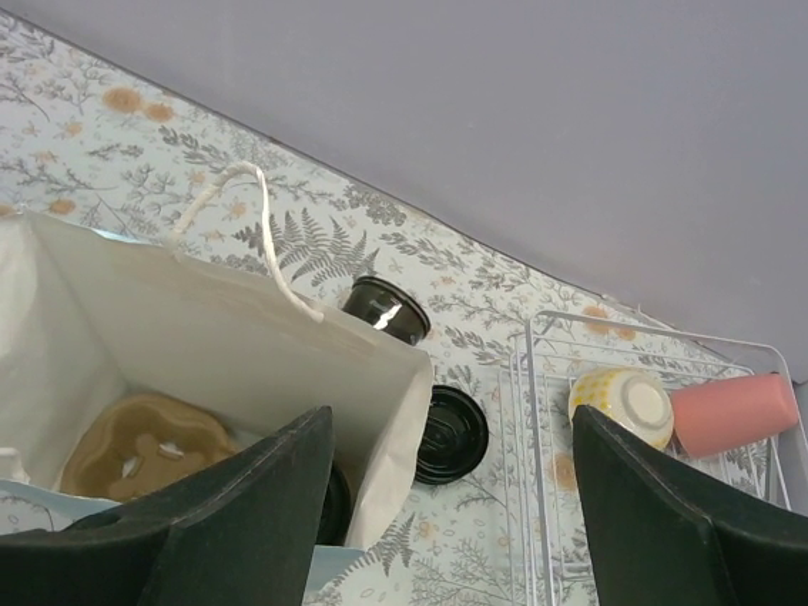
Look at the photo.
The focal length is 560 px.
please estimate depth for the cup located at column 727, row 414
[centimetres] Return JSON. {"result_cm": 56.3}
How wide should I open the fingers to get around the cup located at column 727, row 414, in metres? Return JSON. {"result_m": 0.068}
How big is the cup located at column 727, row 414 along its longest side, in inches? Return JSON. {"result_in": 4.6}
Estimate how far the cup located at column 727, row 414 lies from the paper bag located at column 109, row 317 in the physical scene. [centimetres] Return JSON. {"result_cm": 54.3}
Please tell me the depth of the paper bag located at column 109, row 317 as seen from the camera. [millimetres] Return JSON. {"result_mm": 342}
